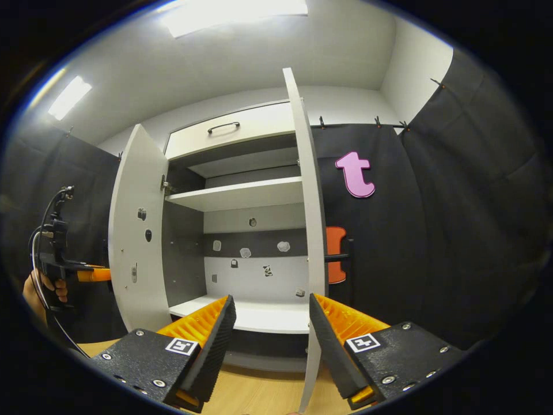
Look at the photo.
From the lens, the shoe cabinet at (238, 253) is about 80.8 centimeters away.
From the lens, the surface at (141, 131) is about 44.6 centimeters away.
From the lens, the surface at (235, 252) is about 81.5 centimeters away.
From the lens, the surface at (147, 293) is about 40.4 centimeters away.
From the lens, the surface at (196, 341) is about 6.8 centimeters away.
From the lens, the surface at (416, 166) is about 85.3 centimeters away.
